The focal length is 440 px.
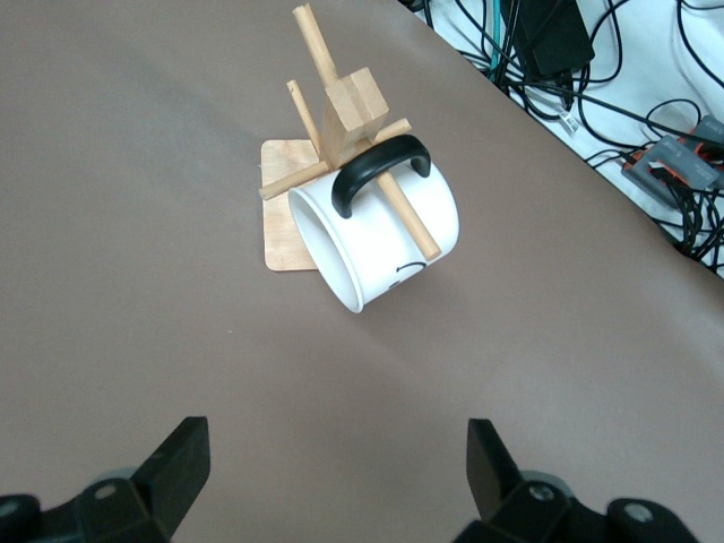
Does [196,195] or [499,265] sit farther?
[499,265]

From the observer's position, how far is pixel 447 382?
0.573 m

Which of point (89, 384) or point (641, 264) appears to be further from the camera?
point (641, 264)

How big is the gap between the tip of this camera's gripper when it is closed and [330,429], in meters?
0.413

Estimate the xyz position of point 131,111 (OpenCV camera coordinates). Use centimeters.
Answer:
(-28.3, -20.0, 52.6)

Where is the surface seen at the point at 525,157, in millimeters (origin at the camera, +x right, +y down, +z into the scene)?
(214, -159, 584)

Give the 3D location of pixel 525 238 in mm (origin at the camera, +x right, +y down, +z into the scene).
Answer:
(214, -51, 585)

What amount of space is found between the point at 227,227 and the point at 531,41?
1.486 ft

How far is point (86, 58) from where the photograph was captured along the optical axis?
0.520 metres

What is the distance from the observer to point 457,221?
11.49 inches

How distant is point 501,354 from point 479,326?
0.049 m

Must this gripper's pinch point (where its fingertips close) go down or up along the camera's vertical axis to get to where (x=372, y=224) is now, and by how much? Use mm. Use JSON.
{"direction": "up", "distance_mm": 93}

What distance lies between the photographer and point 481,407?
1.897 ft

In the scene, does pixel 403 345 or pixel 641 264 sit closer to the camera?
pixel 403 345

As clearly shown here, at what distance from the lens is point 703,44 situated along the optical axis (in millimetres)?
618

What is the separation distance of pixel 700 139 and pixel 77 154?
31.05 inches

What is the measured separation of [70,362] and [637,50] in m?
0.851

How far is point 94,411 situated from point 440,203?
49.0cm

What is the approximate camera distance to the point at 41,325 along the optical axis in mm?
513

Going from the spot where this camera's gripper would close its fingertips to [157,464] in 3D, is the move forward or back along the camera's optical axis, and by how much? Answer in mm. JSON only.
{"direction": "back", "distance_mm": 47}

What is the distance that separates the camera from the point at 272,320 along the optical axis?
546 millimetres

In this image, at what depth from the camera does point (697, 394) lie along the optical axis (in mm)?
615

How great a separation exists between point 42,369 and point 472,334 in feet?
1.729

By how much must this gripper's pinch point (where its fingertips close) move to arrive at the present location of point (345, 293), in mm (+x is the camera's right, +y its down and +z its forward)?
(-4, -50, 140)

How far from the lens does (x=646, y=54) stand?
2.013 feet
